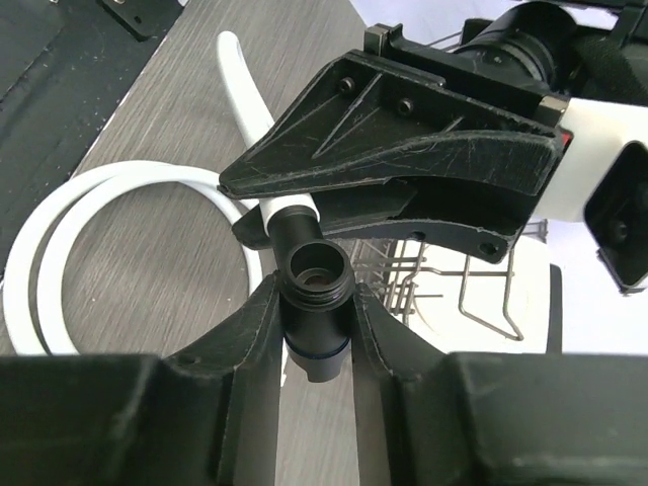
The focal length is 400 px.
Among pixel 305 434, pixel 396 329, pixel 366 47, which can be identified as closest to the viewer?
pixel 396 329

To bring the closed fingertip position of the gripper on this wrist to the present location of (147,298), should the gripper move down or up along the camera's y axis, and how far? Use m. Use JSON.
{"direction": "down", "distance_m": 0.029}

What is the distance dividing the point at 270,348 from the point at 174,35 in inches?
15.08

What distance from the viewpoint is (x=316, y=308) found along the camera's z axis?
0.384ft

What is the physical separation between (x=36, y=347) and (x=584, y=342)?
0.77 m

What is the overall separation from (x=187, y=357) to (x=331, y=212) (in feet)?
0.36

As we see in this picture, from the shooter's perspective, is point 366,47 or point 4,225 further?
point 4,225

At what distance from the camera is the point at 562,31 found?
7.96 inches

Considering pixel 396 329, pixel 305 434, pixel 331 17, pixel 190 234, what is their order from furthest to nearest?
pixel 331 17
pixel 305 434
pixel 190 234
pixel 396 329

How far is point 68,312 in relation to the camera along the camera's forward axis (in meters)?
0.29

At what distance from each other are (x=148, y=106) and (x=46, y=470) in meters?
0.38

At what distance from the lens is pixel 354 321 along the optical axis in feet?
0.37

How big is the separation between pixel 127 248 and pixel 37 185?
0.08 m

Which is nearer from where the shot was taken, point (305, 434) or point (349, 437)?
point (305, 434)

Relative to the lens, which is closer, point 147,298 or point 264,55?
point 147,298

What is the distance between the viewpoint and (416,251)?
544 millimetres

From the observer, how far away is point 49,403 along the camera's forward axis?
0.03m

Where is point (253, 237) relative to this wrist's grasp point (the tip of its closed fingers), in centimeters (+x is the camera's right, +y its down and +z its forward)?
(-2.8, -2.0, 2.1)

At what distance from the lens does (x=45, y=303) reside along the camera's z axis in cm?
26.8

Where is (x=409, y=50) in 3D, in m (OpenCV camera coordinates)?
(0.036, -0.082, 0.168)

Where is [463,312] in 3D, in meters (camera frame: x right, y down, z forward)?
(0.118, 0.060, 0.339)

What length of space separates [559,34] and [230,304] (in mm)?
334

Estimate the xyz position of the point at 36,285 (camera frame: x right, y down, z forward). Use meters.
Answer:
(-0.200, 0.029, 0.271)

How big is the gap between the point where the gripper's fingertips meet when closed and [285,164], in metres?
0.05

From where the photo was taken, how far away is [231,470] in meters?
0.07

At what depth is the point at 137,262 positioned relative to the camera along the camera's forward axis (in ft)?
1.09

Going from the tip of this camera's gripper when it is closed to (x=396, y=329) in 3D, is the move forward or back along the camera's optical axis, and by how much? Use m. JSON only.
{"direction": "back", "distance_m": 0.055}
